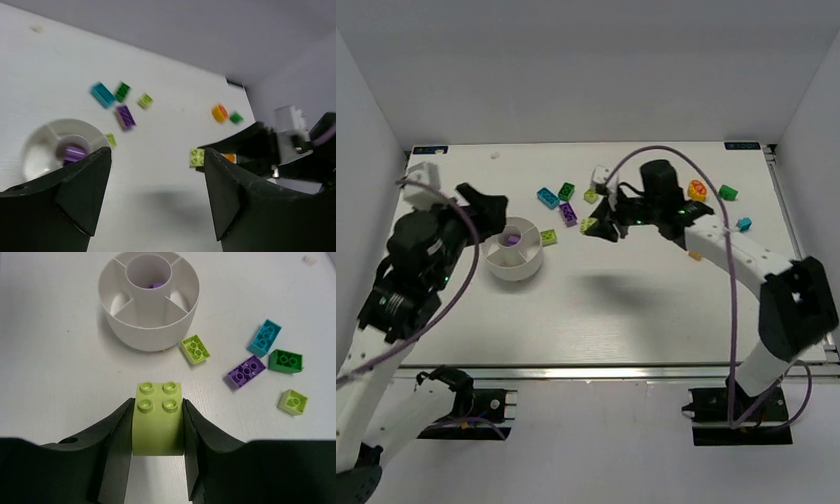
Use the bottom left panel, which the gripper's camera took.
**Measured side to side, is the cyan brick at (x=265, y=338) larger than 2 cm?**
yep

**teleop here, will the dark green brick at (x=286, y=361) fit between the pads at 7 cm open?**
yep

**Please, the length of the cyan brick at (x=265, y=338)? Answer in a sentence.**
At its longest, the cyan brick at (x=265, y=338) measures roughly 7.0 cm.

